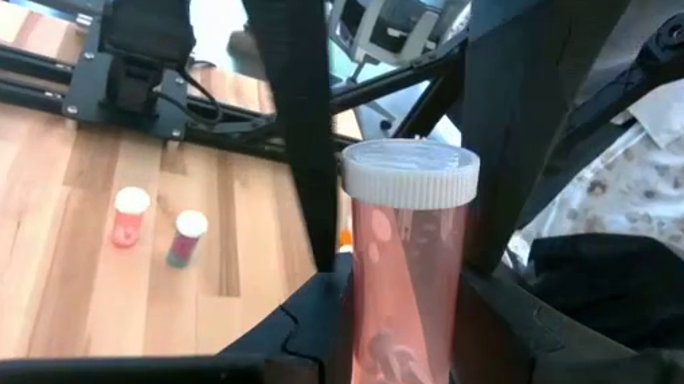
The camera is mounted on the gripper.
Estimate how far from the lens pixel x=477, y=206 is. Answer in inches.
The depth is 3.6 in.

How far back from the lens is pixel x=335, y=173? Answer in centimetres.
Somewhere near 7.9 cm.

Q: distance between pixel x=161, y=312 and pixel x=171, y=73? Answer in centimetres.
That's roughly 32.9 cm.

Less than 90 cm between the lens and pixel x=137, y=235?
Yep

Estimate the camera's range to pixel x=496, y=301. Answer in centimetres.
Approximately 7.5 cm.

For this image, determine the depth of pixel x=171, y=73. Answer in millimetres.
Depth: 581 mm.

